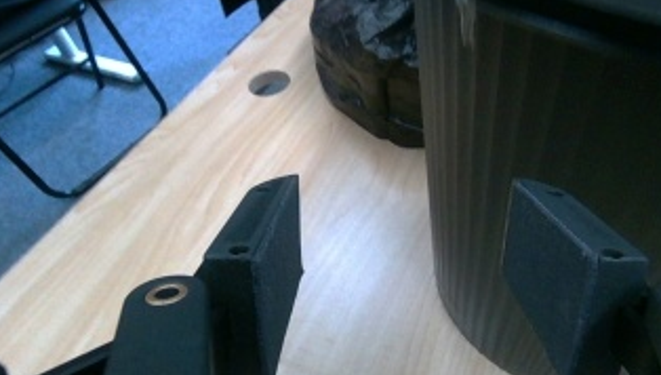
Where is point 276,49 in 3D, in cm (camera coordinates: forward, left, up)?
(59.6, 6.7, 17.6)

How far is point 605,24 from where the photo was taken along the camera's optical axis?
11.2 centimetres

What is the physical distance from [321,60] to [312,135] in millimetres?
81

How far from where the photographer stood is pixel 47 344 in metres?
0.365

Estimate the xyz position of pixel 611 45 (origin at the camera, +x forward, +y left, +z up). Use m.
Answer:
(0.112, -0.072, 0.036)

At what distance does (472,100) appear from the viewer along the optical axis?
163mm

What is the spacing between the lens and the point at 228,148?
484mm

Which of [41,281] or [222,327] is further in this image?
[41,281]

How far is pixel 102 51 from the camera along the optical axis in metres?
1.883

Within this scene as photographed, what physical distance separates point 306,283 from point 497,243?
195 mm

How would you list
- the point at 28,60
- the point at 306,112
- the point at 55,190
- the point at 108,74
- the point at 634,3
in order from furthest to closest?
the point at 28,60 → the point at 108,74 → the point at 55,190 → the point at 306,112 → the point at 634,3

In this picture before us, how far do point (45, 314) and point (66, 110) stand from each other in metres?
1.500

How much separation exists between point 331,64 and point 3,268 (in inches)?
46.77

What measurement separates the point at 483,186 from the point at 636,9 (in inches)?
3.61

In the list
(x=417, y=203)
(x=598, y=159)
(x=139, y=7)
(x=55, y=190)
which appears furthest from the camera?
(x=139, y=7)

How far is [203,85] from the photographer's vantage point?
56.5 cm

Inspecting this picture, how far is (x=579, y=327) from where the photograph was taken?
0.074 metres

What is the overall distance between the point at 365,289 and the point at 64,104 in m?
1.695

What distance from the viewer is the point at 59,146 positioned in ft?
5.026

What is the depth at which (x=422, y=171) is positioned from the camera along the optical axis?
0.421 meters

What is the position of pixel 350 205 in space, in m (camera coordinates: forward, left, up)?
(0.408, -0.019, -0.016)

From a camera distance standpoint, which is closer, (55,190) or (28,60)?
(55,190)

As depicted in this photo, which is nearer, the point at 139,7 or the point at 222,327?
the point at 222,327
